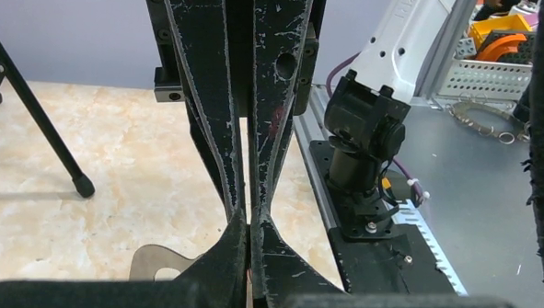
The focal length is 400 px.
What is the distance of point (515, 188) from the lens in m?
0.606

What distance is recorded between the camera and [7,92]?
1.992 feet

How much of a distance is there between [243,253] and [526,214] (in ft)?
1.916

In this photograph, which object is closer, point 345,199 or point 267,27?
point 267,27

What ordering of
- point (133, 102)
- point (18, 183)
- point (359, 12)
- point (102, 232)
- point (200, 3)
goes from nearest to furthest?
point (200, 3) < point (102, 232) < point (18, 183) < point (133, 102) < point (359, 12)

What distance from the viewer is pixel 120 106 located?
62.7 cm

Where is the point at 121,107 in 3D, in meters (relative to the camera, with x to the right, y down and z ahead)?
(-0.240, -0.075, 0.624)

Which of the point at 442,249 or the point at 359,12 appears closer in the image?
the point at 442,249

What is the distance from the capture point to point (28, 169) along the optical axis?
47.3cm

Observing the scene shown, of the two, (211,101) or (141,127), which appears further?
(141,127)

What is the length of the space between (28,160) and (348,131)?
0.396 meters

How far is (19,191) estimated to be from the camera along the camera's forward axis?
0.440 meters

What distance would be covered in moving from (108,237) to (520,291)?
449 millimetres

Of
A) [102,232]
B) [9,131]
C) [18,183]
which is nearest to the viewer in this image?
[102,232]

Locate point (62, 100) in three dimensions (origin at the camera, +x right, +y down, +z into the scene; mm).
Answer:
(-333, -85, 614)

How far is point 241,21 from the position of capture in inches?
5.64

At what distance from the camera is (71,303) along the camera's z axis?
3.2 centimetres

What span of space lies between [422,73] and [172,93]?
71.8cm

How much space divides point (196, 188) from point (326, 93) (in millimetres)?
382

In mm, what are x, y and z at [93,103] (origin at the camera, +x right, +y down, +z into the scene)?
(-285, -81, 621)

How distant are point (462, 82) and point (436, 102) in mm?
75

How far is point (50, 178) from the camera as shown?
46.6 centimetres

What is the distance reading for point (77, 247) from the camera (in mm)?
392
